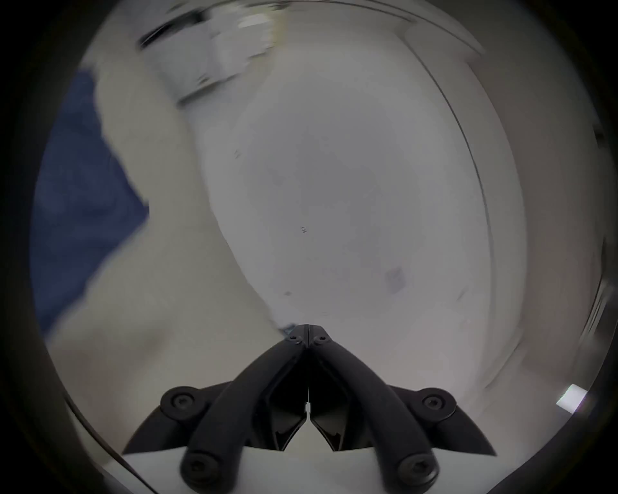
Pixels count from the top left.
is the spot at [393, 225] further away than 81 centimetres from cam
Yep.
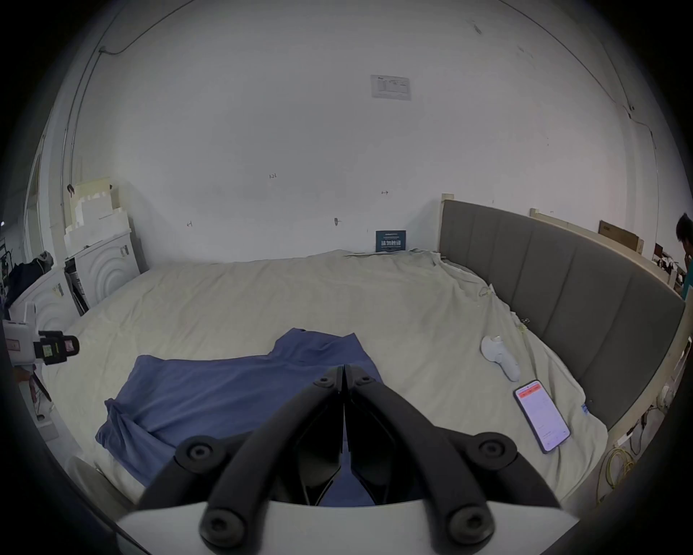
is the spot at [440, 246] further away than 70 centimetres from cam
Yep.
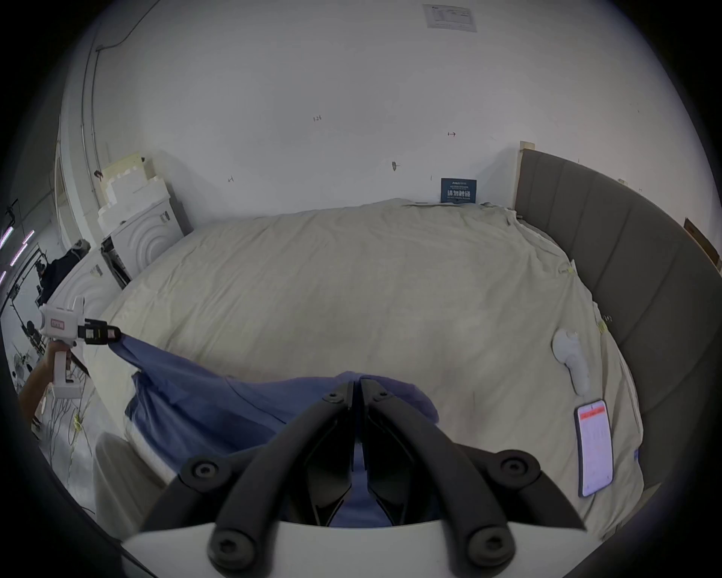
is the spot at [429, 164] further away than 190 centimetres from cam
Nope.
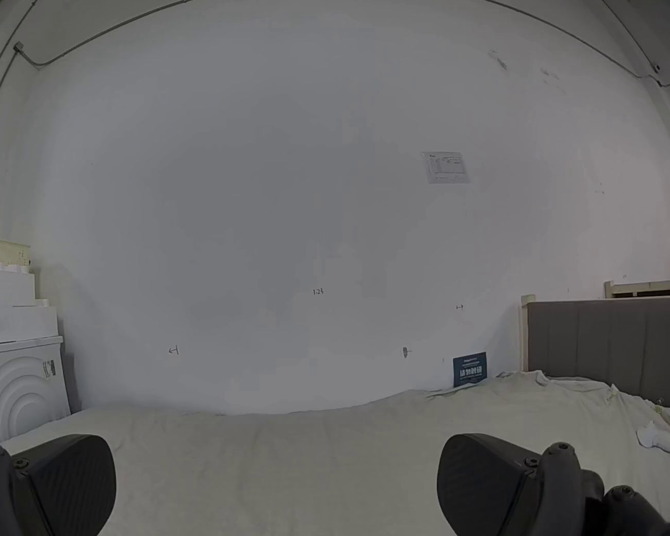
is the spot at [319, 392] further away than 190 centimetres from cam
Nope.
